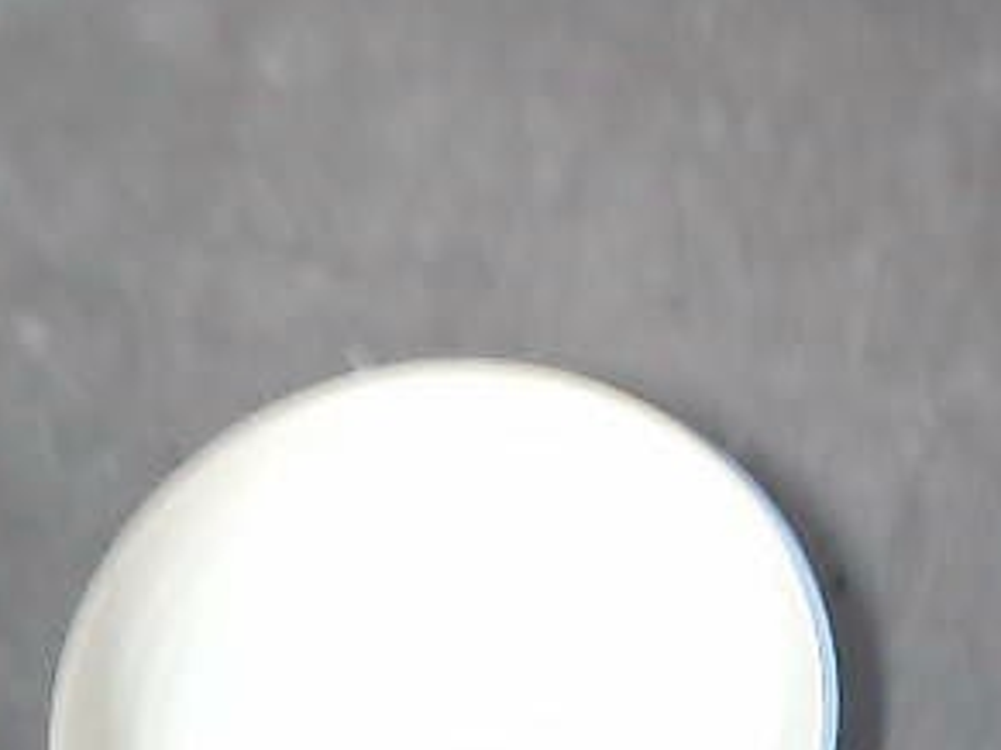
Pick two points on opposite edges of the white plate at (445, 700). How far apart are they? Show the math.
Actual size ≈ 21.2 cm
Opposite edges: (53, 729), (834, 729)
Size in the image = 834 − 53 = 781 px
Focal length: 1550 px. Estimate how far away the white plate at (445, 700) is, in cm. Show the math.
Depth = focal length × actual size / size in the image = 1550 × 21.2 / 781 = 42.1 cm
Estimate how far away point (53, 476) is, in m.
0.50
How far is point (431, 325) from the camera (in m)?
0.50
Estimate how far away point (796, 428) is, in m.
0.45
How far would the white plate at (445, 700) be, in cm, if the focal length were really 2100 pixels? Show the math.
Depth = focal length × actual size / size in the image = 2100 × 21.2 / 781 = 57.0 cm
